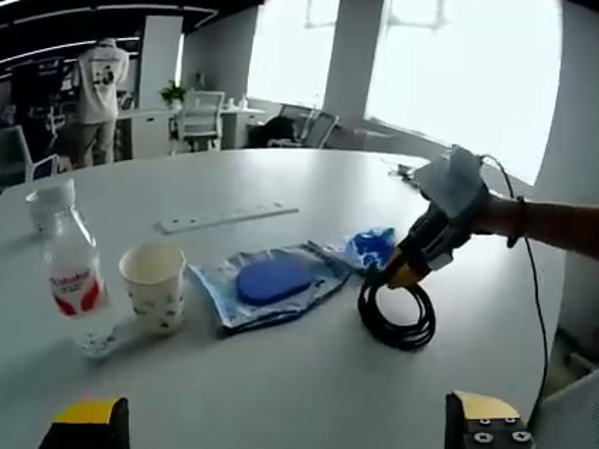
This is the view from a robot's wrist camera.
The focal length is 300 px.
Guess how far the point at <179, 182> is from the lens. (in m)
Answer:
About 0.727 m from the camera.
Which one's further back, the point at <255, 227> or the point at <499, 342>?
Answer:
Farther: the point at <255, 227>
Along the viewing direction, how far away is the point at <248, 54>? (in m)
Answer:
The depth is 4.200 m.
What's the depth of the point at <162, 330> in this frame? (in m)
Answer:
Estimated at 0.274 m.
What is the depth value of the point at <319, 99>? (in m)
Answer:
Looks like 3.350 m.
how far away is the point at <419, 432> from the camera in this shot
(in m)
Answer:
The camera is 0.216 m from the point at <419, 432>.
